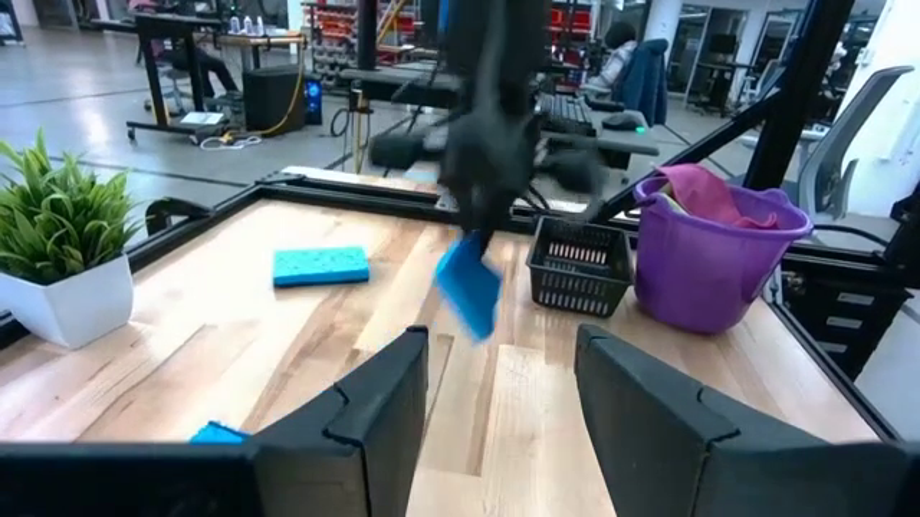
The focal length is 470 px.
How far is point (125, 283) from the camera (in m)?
0.407
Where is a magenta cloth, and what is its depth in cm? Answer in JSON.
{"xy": [705, 198], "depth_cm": 51.1}
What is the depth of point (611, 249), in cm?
61.0
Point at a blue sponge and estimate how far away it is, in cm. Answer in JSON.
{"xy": [334, 264], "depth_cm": 52.9}
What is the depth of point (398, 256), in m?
0.597
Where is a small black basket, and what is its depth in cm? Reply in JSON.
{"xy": [567, 279], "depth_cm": 48.7}
